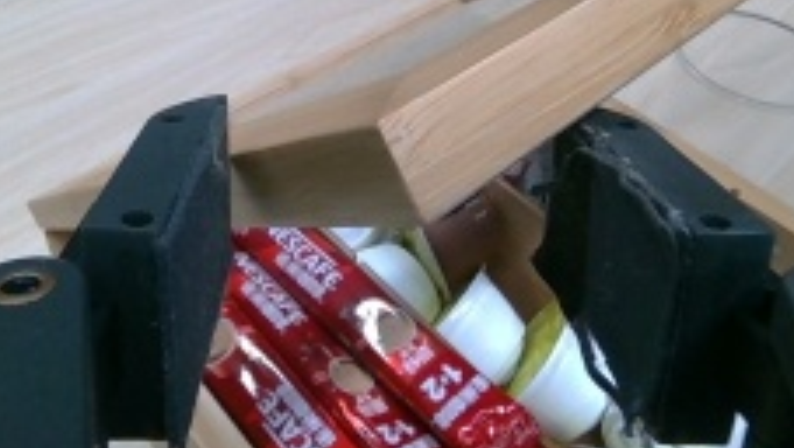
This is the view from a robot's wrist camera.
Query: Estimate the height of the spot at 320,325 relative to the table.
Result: 2.9 inches
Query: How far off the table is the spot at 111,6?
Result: 0.0 inches
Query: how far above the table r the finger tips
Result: 8.2 inches
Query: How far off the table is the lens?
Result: 11.5 inches
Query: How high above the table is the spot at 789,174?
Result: 0.0 inches
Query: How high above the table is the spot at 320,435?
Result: 3.1 inches
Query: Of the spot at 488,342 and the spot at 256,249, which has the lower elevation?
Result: The spot at 488,342
